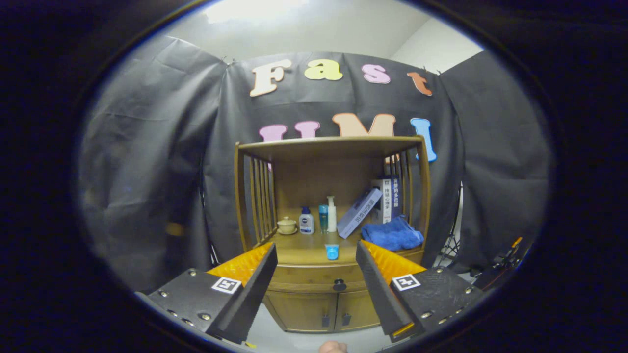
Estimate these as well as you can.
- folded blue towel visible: Y
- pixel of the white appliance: not in view
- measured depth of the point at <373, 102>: 79.3 centimeters
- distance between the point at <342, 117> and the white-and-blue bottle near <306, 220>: 63.1 centimeters
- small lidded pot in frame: Y
